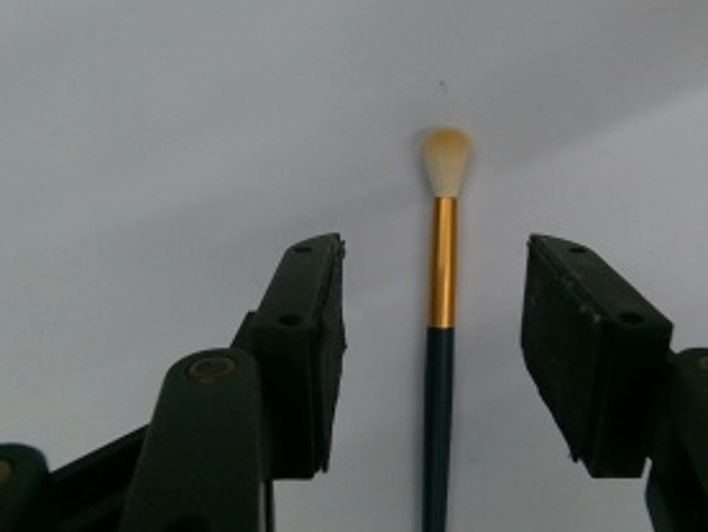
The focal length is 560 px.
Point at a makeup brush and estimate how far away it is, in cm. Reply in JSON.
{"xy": [446, 147], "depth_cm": 14.6}
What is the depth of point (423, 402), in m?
0.157
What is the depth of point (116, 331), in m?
0.155
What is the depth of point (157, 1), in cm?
14.6
